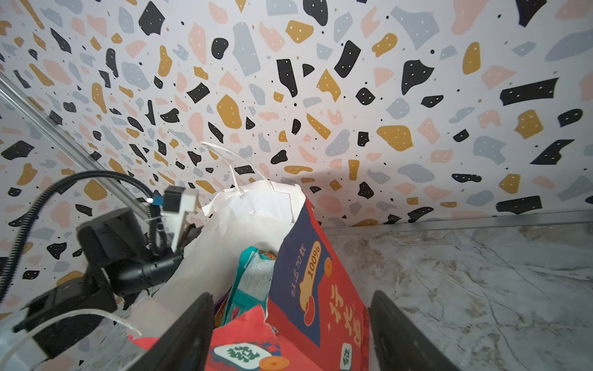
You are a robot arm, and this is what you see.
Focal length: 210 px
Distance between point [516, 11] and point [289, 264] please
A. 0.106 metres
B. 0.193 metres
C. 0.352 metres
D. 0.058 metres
C.
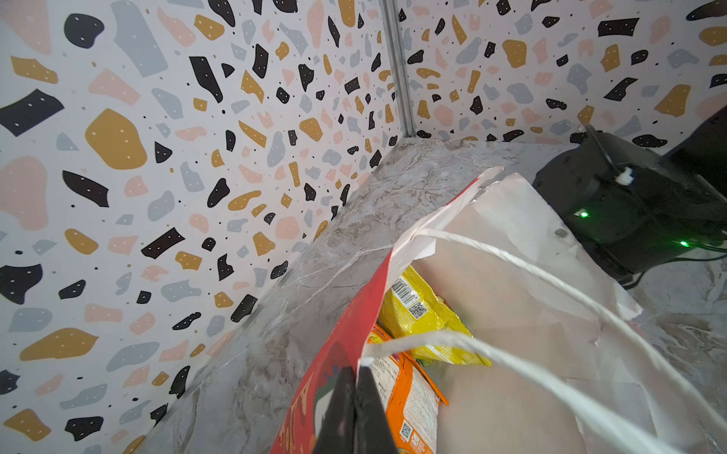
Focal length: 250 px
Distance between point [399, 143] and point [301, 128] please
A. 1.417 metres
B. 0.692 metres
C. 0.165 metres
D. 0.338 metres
D.
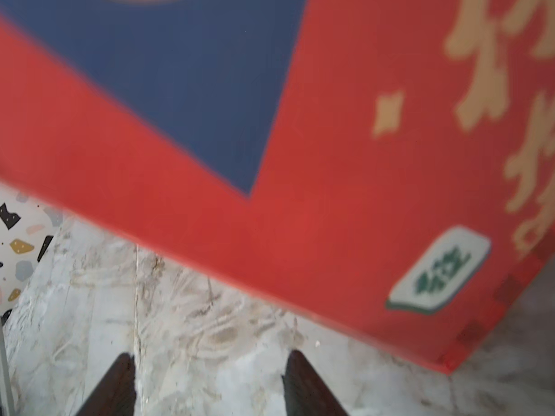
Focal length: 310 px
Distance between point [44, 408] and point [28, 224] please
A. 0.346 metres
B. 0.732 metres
A.
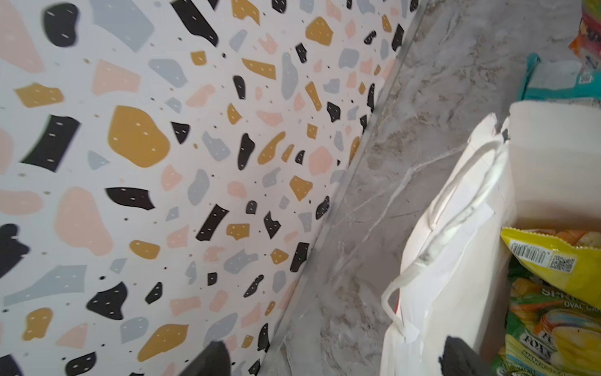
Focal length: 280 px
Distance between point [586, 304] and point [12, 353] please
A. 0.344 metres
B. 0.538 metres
B.
